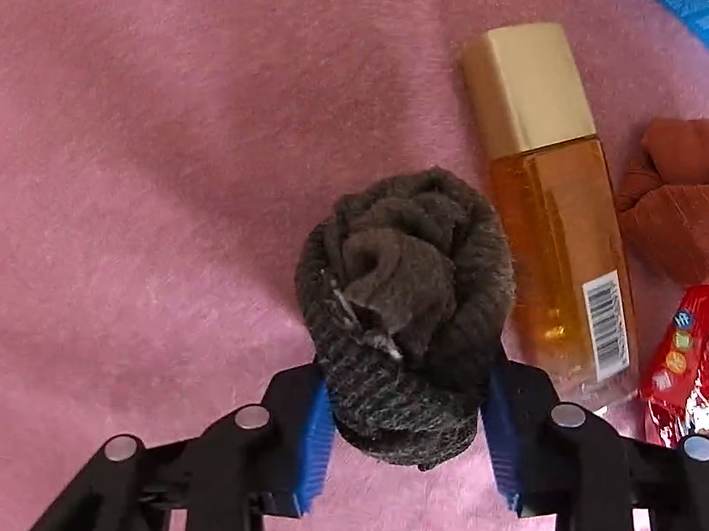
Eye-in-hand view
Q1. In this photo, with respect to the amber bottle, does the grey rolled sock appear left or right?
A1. left

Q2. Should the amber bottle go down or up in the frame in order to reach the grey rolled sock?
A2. down

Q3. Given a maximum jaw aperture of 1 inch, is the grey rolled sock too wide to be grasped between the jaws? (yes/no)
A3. Yes

